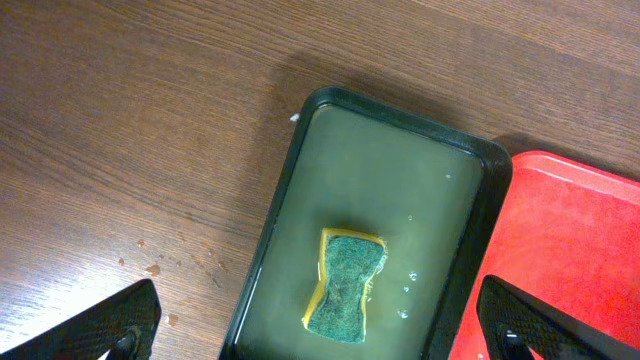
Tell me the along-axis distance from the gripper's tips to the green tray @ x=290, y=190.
~8.0 in.
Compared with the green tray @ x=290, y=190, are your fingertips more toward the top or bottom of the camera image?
Bottom.
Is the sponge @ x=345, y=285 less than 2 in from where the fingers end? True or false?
False.
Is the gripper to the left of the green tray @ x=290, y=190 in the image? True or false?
False.
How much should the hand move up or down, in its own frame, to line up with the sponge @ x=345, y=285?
1.8 in down.
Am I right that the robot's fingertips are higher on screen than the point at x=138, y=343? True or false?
True.
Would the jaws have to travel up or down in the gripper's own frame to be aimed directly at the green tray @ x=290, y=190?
Down.
